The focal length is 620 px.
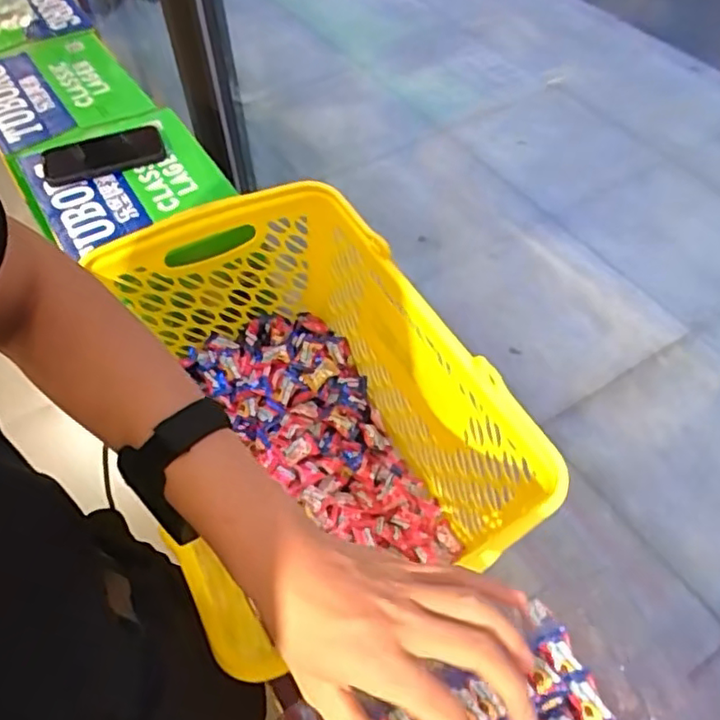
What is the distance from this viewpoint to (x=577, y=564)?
1336mm

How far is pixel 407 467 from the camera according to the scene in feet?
2.481

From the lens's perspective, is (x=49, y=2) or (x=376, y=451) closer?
(x=376, y=451)

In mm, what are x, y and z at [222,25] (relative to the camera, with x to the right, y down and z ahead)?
(-239, -579, 1079)

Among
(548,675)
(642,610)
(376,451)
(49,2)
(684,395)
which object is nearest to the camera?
(548,675)

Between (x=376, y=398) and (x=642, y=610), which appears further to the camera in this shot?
(x=642, y=610)

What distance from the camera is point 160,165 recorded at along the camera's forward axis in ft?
2.627

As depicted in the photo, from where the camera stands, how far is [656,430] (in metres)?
1.584

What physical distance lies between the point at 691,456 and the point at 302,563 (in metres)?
1.483

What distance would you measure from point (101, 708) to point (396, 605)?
0.164 metres

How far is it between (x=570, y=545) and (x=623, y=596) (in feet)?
0.456

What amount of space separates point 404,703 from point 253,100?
8.428ft

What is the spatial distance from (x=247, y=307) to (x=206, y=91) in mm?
556

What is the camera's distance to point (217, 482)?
358 mm

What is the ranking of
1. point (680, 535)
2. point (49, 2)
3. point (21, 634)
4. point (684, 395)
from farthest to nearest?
point (684, 395) > point (680, 535) > point (49, 2) > point (21, 634)

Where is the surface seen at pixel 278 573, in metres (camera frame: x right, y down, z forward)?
(-0.044, 0.117, 0.341)

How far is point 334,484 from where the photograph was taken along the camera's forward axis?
723 millimetres

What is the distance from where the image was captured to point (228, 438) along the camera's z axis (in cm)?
38.5

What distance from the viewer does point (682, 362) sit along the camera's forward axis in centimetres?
170.0

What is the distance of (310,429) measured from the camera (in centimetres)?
76.0

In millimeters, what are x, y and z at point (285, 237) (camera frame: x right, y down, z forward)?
(-90, -148, 754)

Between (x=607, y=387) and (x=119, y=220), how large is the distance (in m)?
1.379

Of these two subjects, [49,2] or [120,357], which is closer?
[120,357]
